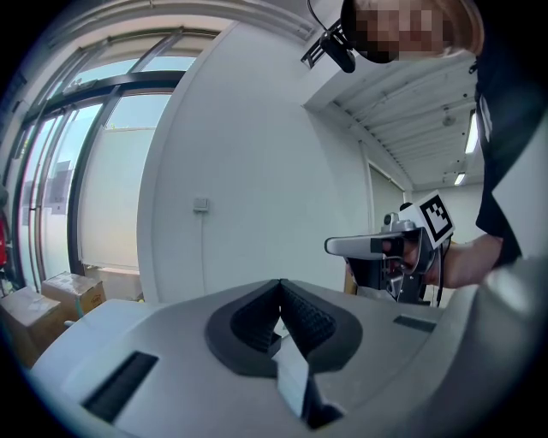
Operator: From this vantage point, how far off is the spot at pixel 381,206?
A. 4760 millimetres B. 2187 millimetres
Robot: B.
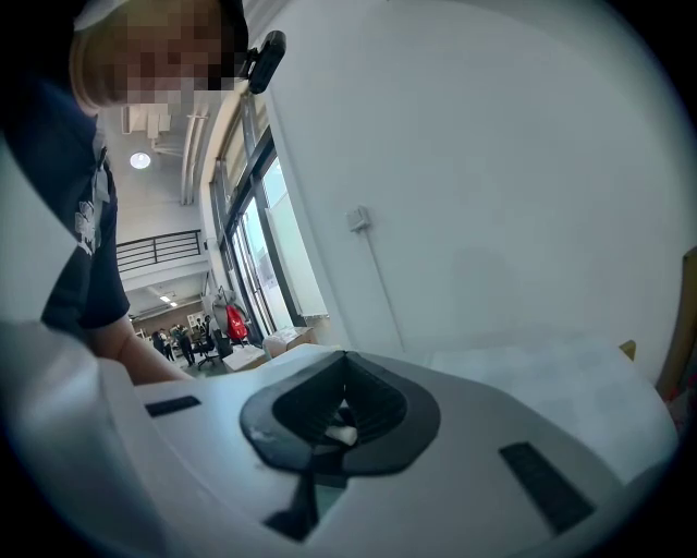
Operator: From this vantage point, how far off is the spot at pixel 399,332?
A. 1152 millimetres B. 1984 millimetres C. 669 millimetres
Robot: C.
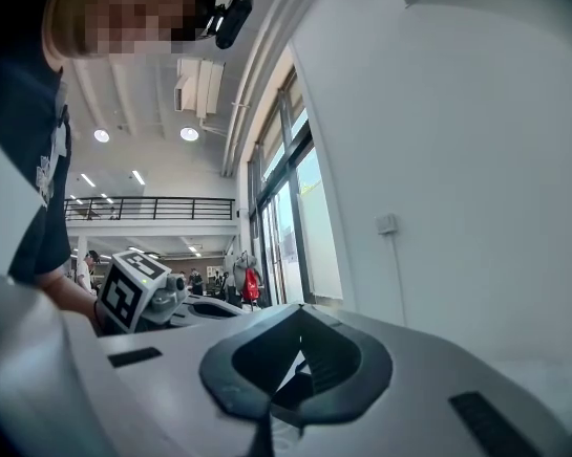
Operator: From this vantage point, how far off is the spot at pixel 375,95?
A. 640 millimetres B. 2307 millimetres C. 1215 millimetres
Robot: A.
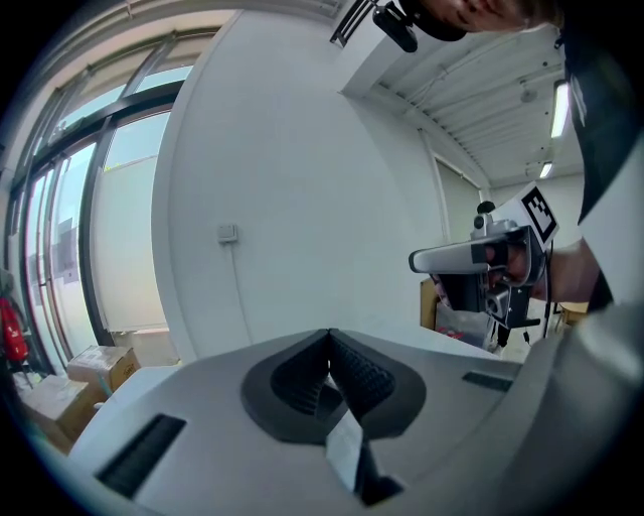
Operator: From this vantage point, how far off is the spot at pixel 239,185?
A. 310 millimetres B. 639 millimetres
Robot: B.
